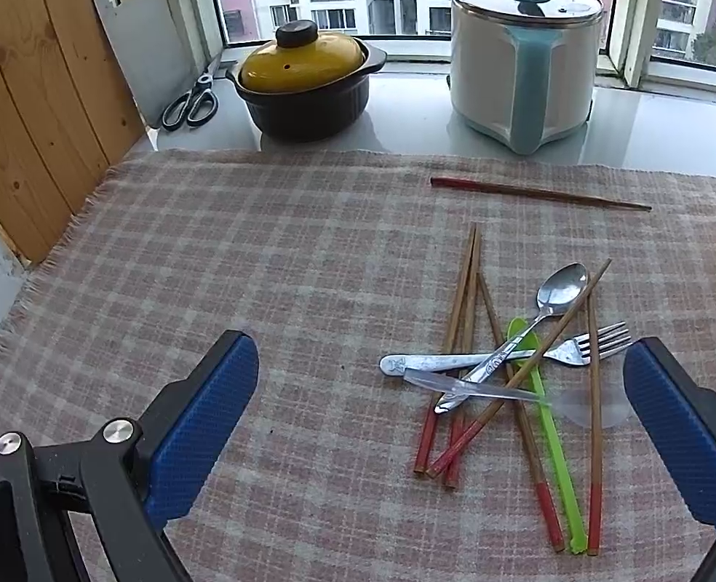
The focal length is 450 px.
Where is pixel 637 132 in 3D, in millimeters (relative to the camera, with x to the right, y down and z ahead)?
(333, -182, 438)

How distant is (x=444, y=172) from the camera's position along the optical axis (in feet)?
1.41

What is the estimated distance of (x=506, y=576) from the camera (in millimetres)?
218

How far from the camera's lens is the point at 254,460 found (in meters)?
0.29

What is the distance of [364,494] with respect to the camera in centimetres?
26.6

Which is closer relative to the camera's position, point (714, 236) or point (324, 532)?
point (324, 532)

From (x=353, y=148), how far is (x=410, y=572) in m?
0.42

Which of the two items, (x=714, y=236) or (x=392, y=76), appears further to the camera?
(x=392, y=76)

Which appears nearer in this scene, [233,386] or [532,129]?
[233,386]

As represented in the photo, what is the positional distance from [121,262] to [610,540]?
478 mm

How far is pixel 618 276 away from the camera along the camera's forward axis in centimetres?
32.6

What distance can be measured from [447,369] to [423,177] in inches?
8.28

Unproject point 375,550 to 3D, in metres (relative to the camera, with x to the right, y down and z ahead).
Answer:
(0.003, 0.160, 0.243)

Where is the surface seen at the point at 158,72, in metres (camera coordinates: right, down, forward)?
(-0.314, -0.306, 0.569)

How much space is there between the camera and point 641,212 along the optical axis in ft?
1.18

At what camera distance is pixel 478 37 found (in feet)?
1.23

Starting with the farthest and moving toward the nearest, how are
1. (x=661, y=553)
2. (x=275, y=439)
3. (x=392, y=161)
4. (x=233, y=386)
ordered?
(x=392, y=161) → (x=275, y=439) → (x=661, y=553) → (x=233, y=386)

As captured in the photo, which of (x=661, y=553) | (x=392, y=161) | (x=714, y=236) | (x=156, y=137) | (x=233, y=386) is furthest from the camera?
(x=156, y=137)

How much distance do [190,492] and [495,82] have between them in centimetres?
43.1

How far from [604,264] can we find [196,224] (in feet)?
1.26

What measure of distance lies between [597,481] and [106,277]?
1.497ft

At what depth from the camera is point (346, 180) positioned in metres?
0.44

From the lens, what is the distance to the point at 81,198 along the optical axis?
49.1 cm
